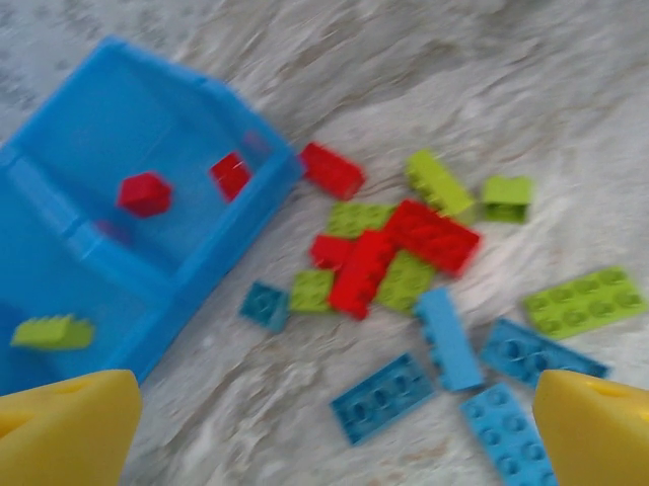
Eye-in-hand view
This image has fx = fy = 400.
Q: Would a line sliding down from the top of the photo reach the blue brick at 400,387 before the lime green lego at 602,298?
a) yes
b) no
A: b
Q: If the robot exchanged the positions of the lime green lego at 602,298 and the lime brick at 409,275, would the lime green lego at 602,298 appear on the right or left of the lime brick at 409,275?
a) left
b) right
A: a
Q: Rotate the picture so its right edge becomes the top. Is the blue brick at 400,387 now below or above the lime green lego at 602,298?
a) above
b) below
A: b
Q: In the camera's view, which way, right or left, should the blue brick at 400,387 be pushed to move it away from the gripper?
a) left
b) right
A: b
